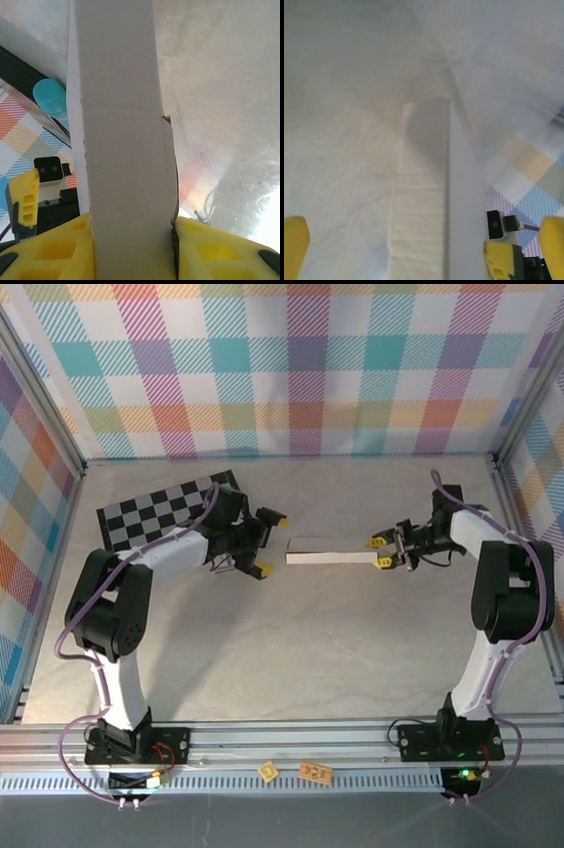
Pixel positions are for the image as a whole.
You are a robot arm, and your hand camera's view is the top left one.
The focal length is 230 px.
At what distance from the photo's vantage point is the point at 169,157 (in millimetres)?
80

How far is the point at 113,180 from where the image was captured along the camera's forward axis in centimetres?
7.1

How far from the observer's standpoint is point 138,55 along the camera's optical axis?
76 mm

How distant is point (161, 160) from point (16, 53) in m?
0.363

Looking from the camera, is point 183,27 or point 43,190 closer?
point 183,27

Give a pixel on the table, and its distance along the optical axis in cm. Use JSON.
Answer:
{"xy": [276, 204], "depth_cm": 21.5}

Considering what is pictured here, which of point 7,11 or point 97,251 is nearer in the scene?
point 97,251

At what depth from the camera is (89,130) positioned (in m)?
0.071

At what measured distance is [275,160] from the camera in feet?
0.515

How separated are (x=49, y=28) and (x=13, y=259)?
0.201 m

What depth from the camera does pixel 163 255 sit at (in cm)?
7.4

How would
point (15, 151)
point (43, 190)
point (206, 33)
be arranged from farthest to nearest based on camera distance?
point (15, 151), point (43, 190), point (206, 33)

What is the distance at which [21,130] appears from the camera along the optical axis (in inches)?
31.59

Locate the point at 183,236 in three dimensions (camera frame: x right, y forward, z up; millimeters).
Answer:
(14, 72, -30)

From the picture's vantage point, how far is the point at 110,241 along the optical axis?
70 millimetres

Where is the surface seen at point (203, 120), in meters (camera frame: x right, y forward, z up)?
(0.047, 0.171, 0.015)

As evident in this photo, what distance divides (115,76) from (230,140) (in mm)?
126
